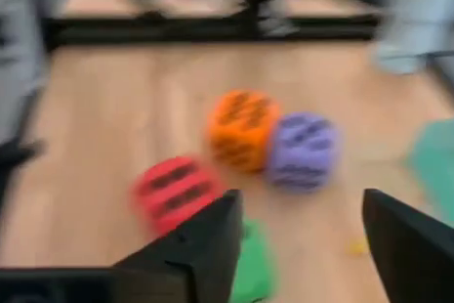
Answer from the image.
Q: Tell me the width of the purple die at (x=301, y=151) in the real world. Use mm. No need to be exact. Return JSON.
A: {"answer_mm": 81}
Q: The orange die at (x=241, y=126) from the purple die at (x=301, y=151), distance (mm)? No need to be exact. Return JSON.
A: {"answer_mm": 80}
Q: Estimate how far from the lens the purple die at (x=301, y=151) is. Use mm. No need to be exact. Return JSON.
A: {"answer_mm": 385}
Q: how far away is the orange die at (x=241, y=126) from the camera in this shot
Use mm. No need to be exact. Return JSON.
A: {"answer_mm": 397}
